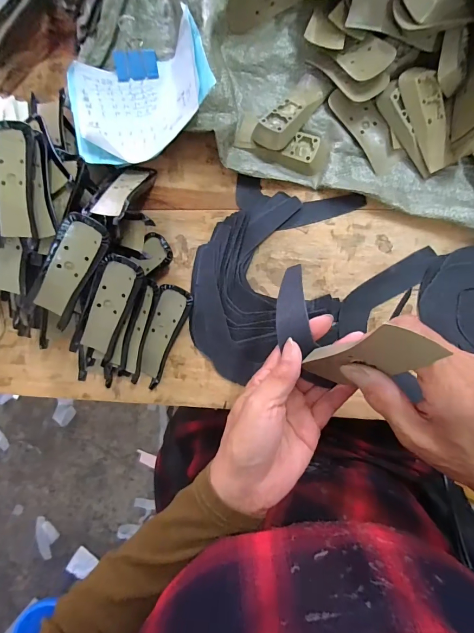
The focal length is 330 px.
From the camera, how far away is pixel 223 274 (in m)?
0.38

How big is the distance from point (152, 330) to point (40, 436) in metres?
1.00

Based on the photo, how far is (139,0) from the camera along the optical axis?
41.6 cm

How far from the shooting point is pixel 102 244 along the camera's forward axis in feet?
1.07

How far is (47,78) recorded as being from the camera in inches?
17.36

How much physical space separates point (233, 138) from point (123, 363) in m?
0.29

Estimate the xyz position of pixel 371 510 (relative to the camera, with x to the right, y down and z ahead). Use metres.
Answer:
(0.122, 0.176, 0.301)

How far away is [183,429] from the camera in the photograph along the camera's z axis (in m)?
0.50

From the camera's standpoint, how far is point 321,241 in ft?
1.26

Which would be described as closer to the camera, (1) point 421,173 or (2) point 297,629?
(2) point 297,629

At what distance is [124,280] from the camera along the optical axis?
1.124ft

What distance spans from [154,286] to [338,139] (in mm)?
270

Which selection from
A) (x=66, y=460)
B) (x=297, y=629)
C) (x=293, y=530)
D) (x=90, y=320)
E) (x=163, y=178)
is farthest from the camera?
(x=66, y=460)

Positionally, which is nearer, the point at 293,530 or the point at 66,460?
the point at 293,530

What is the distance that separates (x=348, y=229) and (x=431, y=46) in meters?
0.21

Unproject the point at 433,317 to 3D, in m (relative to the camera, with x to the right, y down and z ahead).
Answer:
(0.214, 0.001, 0.361)

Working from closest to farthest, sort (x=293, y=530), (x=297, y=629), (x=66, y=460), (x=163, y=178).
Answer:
(x=297, y=629) < (x=293, y=530) < (x=163, y=178) < (x=66, y=460)

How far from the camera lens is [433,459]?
0.689 ft

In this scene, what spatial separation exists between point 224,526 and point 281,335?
14.6cm

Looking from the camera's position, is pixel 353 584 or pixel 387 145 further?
pixel 387 145

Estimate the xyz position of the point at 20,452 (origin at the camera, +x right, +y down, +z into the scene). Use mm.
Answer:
(-746, 468, 1143)

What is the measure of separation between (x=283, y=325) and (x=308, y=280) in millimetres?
129

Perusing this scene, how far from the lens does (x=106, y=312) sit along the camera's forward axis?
350mm
